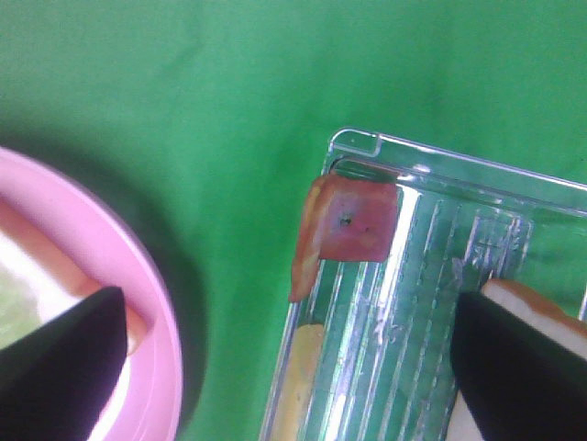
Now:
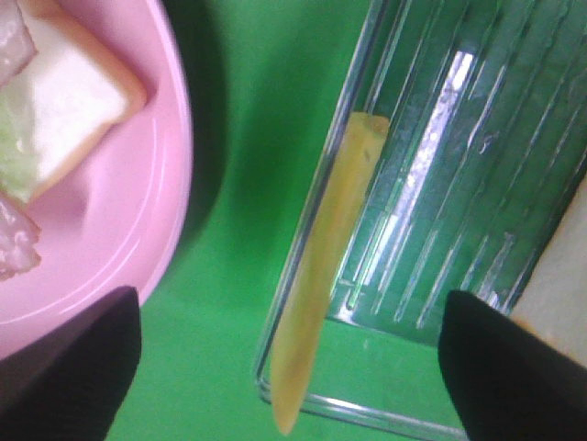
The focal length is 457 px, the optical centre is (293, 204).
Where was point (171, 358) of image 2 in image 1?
out of view
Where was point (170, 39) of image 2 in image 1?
[167, 304]
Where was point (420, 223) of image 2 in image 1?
[358, 398]
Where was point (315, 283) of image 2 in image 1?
out of view
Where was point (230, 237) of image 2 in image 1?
[211, 427]
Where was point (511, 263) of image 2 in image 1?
[431, 422]
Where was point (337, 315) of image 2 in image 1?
out of view
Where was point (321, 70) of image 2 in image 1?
[271, 296]
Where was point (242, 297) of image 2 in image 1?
out of view
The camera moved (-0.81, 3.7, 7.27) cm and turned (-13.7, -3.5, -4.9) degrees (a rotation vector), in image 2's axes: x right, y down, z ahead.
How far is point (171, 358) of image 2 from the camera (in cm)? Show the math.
Same point in image 1: out of view, so can't triangulate
Estimated depth ≈ 19.6 cm
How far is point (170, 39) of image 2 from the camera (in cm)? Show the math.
Same point in image 1: (167, 304)
Lens distortion: small
Corrected for the turn = (167, 304) rotated by (13.7, 3.5, 4.9) degrees = (196, 183)
Parallax in y = 183 - 39 = 144 px
Pixels from centre = 183 - 204 = -21 px
Depth = (focal length * move down - pixels from centre * move ahead) / parallax = (457 * 3.7 - (-21) * 7.27) / 144 = (1690.9 - (-152.67)) / 144 = 1843.57 / 144 = 12.8 cm
